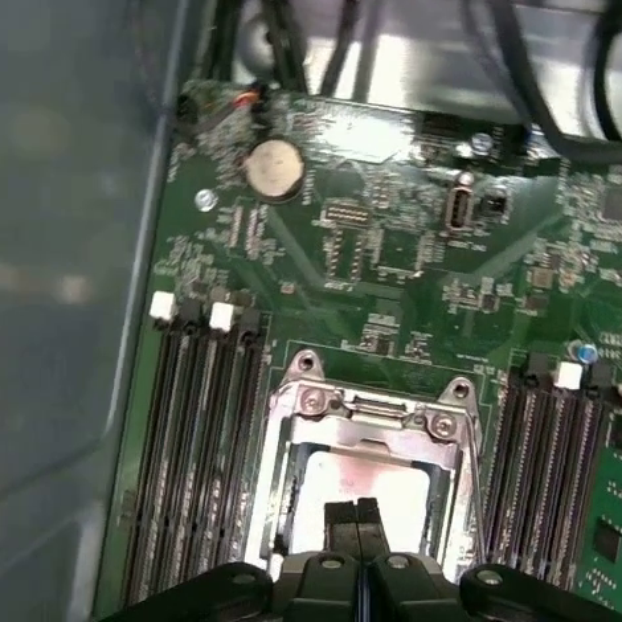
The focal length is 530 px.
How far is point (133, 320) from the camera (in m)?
0.189
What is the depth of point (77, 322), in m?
0.154
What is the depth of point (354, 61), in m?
0.205
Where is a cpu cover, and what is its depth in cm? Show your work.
Location: (365, 416)
Opposite edges: (260, 462), (478, 467)
Apparent size = √((478 - 260)² + (467 - 462)²) = 218 px
Physical size ≈ 7.8 cm
Distance = focal length × physical size / apparent size = 530 × 7.8 / 218 = 19.0 cm
